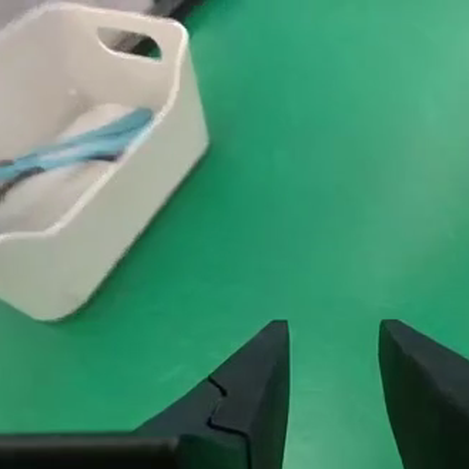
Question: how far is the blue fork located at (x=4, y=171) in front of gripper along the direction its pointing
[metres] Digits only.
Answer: 0.197

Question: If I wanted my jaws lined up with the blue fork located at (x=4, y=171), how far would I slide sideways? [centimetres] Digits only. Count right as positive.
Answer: -19.4

